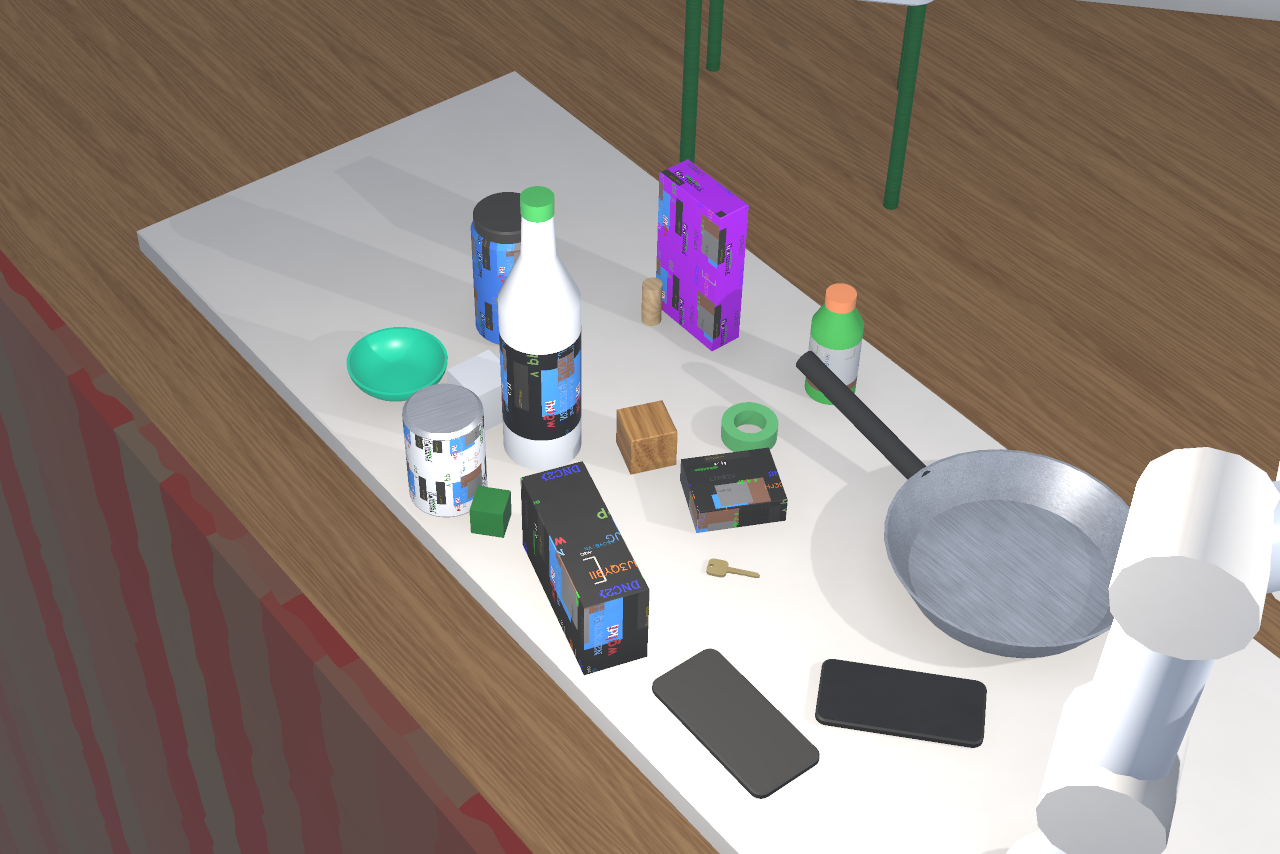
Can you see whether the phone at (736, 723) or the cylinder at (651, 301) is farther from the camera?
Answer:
the cylinder
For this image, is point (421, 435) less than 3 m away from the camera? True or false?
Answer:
true
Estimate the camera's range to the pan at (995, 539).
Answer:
1.81 m
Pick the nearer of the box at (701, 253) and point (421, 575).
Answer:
the box at (701, 253)
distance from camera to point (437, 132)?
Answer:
2.25 m
